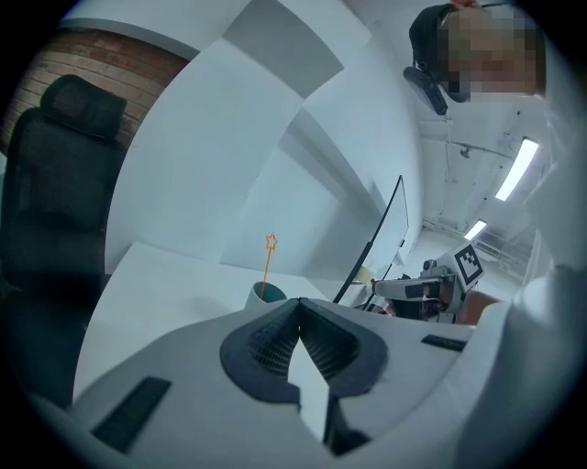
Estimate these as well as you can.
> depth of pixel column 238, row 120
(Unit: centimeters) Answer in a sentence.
Pixel column 238, row 120 sits about 33.9 centimeters away.
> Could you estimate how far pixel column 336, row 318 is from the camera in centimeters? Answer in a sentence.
It's roughly 7.6 centimeters from the lens.
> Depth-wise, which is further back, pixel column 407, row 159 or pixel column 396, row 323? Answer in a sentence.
Pixel column 407, row 159 is the farther one.
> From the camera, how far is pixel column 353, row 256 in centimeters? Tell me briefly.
Looks like 147.5 centimeters.
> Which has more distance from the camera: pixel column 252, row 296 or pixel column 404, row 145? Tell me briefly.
Pixel column 404, row 145.
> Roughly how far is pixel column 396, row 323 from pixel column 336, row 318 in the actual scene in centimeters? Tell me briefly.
Close to 3.6 centimeters.
